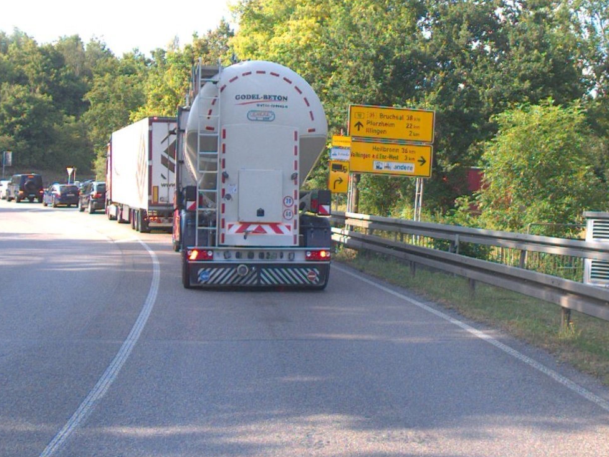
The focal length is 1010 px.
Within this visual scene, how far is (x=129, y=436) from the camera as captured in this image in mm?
6697

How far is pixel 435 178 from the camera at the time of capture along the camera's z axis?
38.3m

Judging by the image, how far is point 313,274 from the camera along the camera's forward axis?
55.3 feet

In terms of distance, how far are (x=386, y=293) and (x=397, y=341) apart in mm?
5726

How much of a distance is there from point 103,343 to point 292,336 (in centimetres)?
213

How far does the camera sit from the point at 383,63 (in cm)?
3737

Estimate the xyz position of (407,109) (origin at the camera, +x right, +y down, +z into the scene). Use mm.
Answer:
(3244, -3578, 31591)

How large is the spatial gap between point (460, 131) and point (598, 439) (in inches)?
1245

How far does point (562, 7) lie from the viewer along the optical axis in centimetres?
4530

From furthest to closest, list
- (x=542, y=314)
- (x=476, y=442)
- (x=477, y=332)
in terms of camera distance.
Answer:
(x=542, y=314), (x=477, y=332), (x=476, y=442)

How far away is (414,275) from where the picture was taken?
19401 millimetres

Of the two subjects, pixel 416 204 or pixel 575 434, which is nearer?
pixel 575 434

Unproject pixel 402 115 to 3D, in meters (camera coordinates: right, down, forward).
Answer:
(3.09, -3.40, 31.62)

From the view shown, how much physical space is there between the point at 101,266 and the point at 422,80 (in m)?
18.6

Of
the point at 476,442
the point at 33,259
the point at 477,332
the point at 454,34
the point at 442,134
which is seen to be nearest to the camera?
the point at 476,442

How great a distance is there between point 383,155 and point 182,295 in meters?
16.3

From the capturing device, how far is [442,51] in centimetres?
3906

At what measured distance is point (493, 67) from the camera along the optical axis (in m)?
38.1

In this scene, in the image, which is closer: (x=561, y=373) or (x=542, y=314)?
(x=561, y=373)

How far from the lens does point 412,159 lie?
104 ft

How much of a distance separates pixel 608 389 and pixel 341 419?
268cm

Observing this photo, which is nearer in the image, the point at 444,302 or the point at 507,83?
the point at 444,302

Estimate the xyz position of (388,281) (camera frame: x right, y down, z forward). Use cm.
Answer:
(161, 96, 1918)
